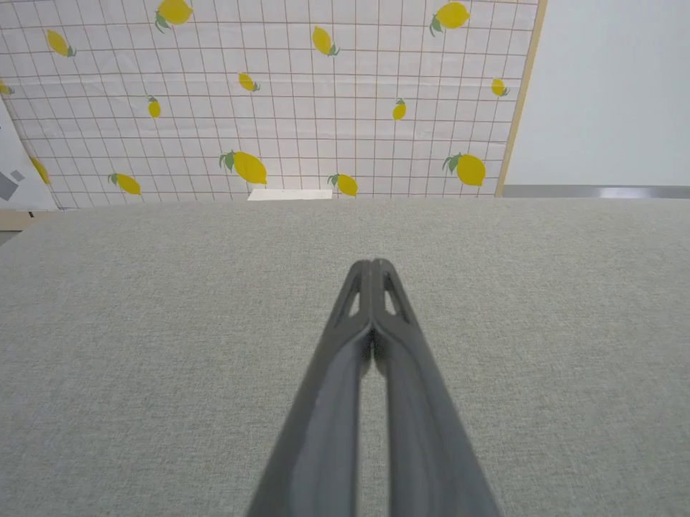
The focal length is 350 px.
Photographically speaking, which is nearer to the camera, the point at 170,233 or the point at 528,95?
the point at 170,233

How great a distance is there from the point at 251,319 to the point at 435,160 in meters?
0.782

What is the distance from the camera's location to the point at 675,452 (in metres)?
0.185

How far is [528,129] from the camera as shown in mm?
1014

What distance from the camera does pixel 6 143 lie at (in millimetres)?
909

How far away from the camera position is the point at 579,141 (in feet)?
3.403

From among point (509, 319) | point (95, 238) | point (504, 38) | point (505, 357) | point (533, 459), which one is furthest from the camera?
point (504, 38)

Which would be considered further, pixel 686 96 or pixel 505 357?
pixel 686 96

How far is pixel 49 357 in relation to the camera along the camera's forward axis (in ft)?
0.830

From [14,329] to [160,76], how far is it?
0.736 metres

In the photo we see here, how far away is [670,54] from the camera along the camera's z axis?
0.883 meters

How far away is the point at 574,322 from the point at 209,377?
10.51 inches

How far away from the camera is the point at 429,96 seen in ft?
2.690

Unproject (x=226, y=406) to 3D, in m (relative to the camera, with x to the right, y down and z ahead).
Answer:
(-0.072, 0.091, 0.220)

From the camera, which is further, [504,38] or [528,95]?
[528,95]

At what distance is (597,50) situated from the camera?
2.900 ft

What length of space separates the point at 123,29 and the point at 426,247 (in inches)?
33.49

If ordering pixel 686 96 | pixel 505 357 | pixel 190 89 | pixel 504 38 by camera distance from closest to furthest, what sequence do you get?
pixel 505 357, pixel 504 38, pixel 190 89, pixel 686 96

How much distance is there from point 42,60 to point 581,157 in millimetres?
1486

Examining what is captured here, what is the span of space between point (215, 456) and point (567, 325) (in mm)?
253

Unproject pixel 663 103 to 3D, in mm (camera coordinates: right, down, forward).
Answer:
(954, -465, 962)

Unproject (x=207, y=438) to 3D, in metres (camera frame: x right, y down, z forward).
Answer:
(-0.079, 0.103, 0.205)

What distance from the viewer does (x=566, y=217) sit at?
0.397 m
